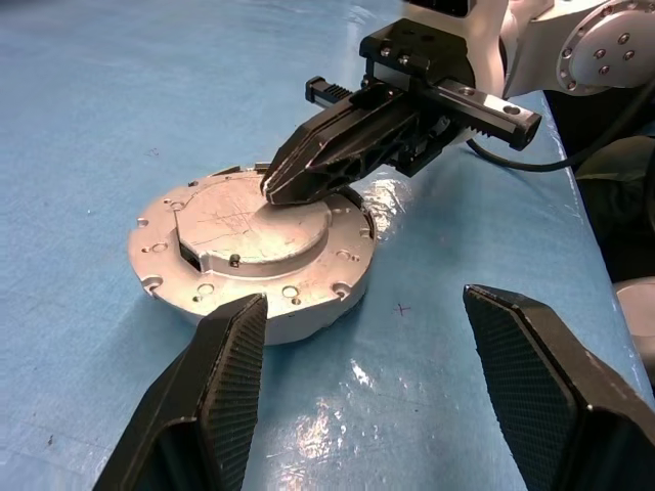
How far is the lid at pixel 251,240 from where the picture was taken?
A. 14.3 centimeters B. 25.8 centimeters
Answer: A. 14.3 centimeters
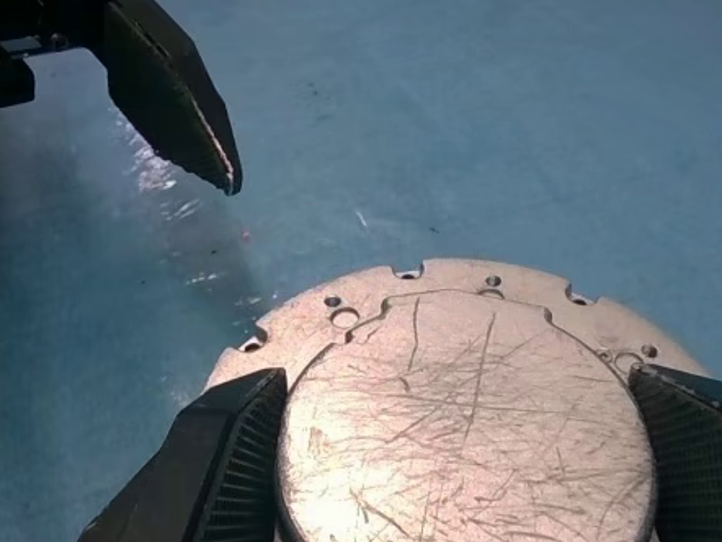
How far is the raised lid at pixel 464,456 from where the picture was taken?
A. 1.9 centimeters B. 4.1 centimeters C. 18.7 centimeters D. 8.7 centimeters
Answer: D. 8.7 centimeters
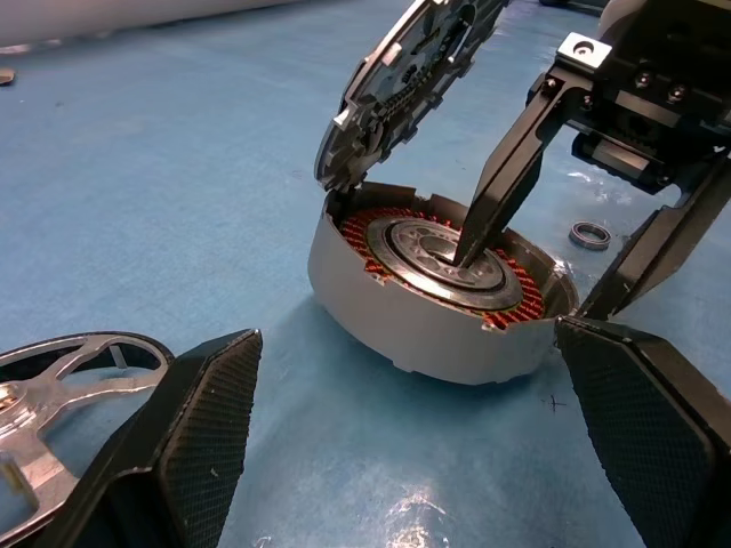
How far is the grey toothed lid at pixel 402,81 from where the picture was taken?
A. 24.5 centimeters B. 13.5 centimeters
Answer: B. 13.5 centimeters
